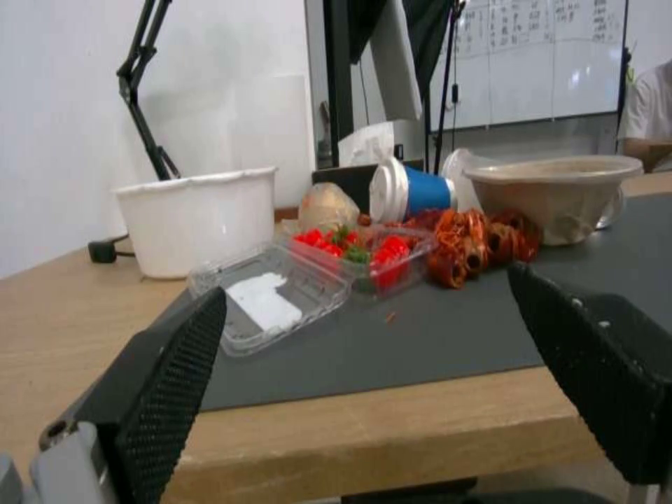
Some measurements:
Query: Roughly how far is point column 241, row 253 from point column 506, row 371 in the actual scene? Round it.
Result: About 13 inches, straight-line.
Query: Point column 538, row 144 is how far from point column 583, row 116? Round it.
Result: My estimate is 15 inches.
Query: Point column 583, row 116: less than 64 inches from camera? Return a boolean.
Result: False
Query: Based on this photo, what's the distance between point column 321, row 421 and point column 532, row 142? Round it.
Result: About 130 inches, straight-line.
Query: How much distance separates the camera from point column 538, row 144? Round it.
Result: 115 inches or so.
Query: Please report how much more distance separates the camera from point column 532, row 142 than from point column 241, row 253. Round it.
Result: Point column 532, row 142 sits 97 inches further back.
Query: Is point column 562, row 364 less than 2 inches away from where the picture was taken? Return a boolean.
Result: False
Query: What is the depth value of point column 321, row 421? Round it.
Result: Roughly 7 inches from the viewpoint.
